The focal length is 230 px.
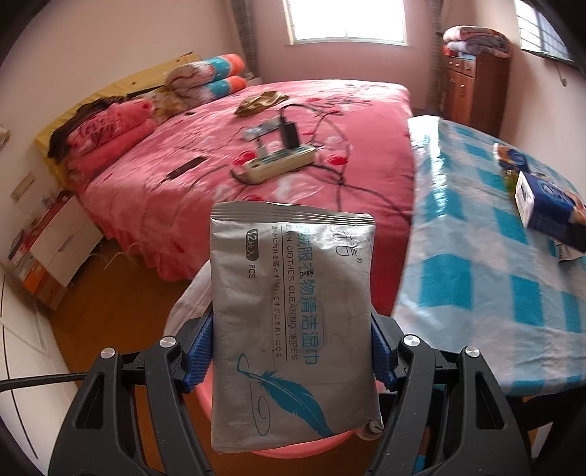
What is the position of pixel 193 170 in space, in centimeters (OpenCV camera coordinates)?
(-28.9, -20.6, 61.0)

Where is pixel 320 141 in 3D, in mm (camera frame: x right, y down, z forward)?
(86, -276, 592)

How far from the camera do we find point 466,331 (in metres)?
0.12

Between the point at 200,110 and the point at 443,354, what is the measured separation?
1.68 metres

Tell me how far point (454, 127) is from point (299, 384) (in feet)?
1.92

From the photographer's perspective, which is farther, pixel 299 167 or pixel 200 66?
pixel 200 66

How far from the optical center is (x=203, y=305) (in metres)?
0.31

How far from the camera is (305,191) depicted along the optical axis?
41.8cm

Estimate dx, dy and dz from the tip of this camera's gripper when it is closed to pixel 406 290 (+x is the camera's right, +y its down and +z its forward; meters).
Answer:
(0.105, 0.011, 0.048)

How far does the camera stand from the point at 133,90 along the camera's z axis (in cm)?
123.7

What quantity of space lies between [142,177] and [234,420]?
85.5cm

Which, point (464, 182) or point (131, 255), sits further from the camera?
point (131, 255)

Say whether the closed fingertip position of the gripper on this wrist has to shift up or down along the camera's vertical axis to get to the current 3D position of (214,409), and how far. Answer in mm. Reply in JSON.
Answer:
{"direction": "down", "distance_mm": 42}

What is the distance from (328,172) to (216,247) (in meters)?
0.41

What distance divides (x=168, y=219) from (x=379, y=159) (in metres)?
0.55

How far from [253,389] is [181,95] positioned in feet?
6.78

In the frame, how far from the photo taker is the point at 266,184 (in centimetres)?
46.7

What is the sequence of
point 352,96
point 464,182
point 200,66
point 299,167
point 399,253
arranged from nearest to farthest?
point 464,182
point 399,253
point 299,167
point 352,96
point 200,66

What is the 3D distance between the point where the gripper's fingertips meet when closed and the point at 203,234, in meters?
0.39

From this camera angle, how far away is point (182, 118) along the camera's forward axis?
4.128 ft

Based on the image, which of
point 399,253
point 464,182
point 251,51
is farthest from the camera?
point 251,51

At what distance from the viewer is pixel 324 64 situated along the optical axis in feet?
6.81

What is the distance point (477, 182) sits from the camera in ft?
0.78

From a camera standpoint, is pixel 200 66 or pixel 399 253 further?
pixel 200 66

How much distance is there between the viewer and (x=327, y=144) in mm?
574

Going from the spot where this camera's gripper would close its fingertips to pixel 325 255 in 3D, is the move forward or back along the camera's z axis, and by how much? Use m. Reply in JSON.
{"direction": "back", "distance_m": 0.027}

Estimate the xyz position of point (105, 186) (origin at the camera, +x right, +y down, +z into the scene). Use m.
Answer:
(-0.877, -0.249, 0.777)
